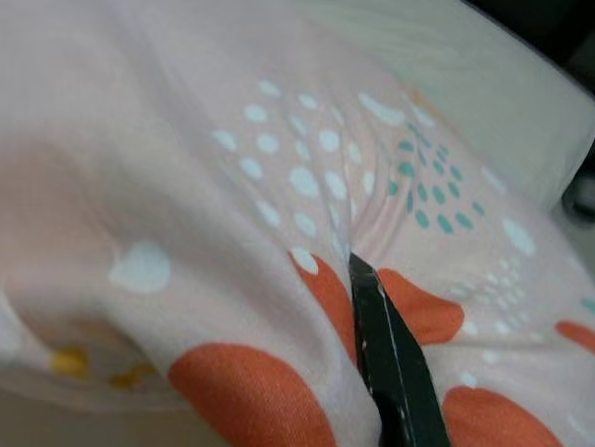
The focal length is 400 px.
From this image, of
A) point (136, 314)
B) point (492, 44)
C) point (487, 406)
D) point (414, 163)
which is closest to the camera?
point (136, 314)

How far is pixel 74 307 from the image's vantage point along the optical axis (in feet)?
0.223

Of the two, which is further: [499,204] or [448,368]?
[499,204]

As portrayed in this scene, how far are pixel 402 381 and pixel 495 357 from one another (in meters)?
0.055

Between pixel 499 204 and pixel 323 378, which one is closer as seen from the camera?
pixel 323 378

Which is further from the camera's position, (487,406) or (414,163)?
(414,163)

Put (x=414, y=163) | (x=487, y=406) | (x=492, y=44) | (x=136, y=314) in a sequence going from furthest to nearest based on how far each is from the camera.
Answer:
1. (x=492, y=44)
2. (x=414, y=163)
3. (x=487, y=406)
4. (x=136, y=314)

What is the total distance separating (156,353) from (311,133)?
0.269 feet

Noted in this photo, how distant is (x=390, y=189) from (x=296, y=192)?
1.47 inches

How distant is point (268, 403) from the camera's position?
2.37 inches

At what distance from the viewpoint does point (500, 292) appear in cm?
13.2

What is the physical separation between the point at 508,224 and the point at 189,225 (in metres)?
0.124

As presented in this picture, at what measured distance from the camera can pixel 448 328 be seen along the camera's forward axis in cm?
11.0

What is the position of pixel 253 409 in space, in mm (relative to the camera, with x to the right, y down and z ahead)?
(-7, 28, 60)

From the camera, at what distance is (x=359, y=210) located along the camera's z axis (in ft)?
0.410

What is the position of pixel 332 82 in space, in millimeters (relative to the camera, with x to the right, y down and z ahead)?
(12, -51, 144)

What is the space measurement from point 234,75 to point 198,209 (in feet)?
0.236

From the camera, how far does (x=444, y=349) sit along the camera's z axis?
0.336 ft

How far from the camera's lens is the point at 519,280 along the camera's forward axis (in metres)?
0.137

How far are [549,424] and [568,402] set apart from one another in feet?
0.048

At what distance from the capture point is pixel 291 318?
6.9 cm

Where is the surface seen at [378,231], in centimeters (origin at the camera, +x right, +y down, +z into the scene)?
(2.5, 0.3, 12.5)

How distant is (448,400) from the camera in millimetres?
87
